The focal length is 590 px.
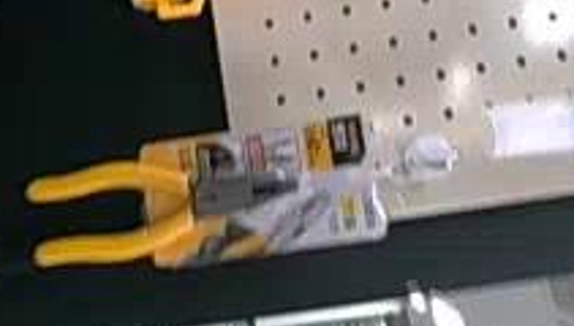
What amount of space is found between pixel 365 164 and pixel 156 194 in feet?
0.401

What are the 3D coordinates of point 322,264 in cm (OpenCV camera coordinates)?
(2.6, 7.9, 47.7)

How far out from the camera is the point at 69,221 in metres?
0.474

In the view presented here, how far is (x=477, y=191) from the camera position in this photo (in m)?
0.428

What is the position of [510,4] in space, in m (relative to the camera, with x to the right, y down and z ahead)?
(0.161, -0.116, 0.432)

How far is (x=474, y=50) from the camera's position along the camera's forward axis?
0.431 m

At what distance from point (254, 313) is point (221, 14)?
0.236 metres

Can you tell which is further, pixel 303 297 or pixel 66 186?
pixel 303 297

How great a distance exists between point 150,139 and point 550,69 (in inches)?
11.94

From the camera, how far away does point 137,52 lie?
18.54 inches

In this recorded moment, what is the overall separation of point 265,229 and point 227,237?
0.073 ft

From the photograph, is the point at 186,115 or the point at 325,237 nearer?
the point at 325,237

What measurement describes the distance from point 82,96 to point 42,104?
0.117ft

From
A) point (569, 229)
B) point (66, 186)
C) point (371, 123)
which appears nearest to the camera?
point (66, 186)

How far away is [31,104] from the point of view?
1.555ft

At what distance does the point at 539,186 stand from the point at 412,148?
9.1cm

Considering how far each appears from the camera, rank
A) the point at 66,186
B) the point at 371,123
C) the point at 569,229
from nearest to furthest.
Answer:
1. the point at 66,186
2. the point at 371,123
3. the point at 569,229

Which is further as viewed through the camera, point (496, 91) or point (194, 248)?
point (496, 91)

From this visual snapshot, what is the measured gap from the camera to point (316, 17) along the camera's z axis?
0.432 metres

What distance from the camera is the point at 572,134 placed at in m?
0.350

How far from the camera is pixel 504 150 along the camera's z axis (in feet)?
1.183

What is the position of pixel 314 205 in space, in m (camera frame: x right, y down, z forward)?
(0.015, 0.023, 0.345)

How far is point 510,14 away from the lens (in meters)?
0.432
